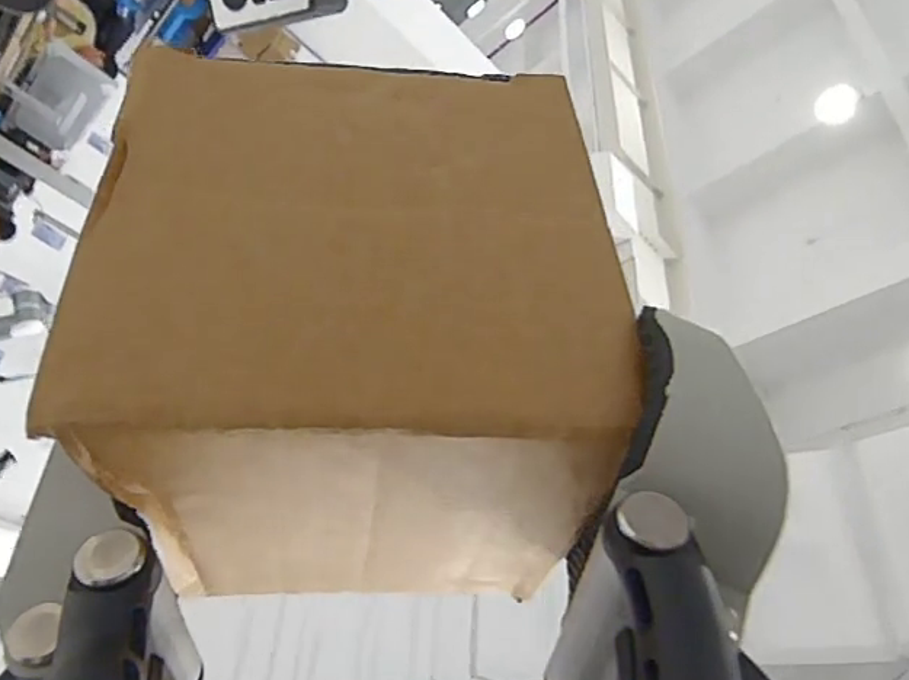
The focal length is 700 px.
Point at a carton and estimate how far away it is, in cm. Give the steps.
Pixel: (333, 285)
Edge pixels: (54, 320), (640, 350)
Span in pixels = sqrt((640 - 54)^2 + (350 - 320)^2) = 587 px
Physical span ≈ 7.9 cm
Distance from the camera = focal length * physical span / span in pixels = 700 * 7.9 / 587 = 9.4 cm
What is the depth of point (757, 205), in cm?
463.6
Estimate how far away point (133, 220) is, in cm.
10.2
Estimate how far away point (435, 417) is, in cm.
9.0
